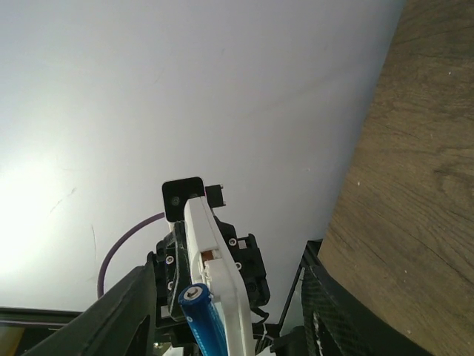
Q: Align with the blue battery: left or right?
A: Left
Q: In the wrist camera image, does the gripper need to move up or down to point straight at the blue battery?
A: Down
